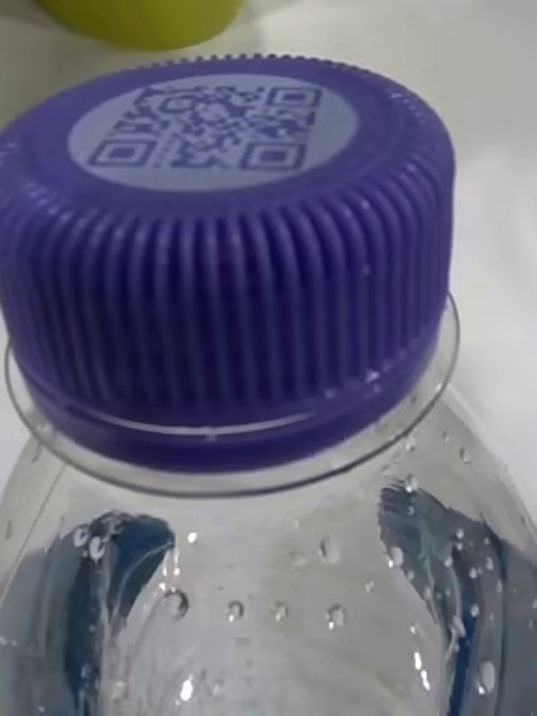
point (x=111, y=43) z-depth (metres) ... 0.45
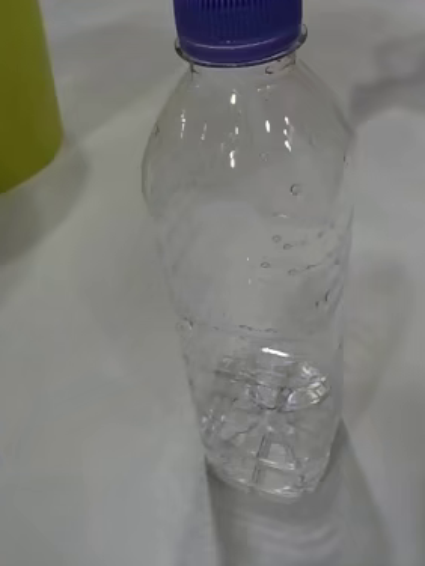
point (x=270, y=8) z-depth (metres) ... 0.13
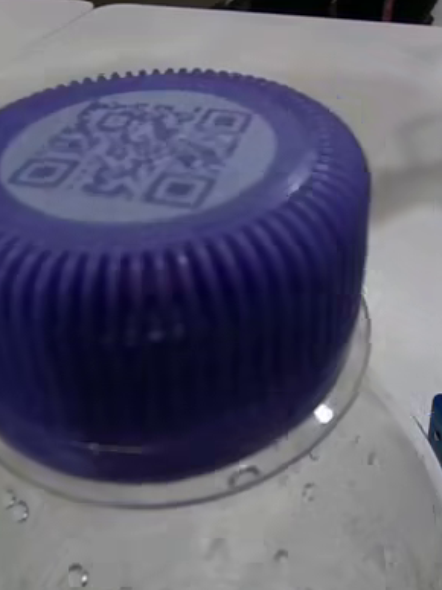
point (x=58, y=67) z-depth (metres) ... 0.60
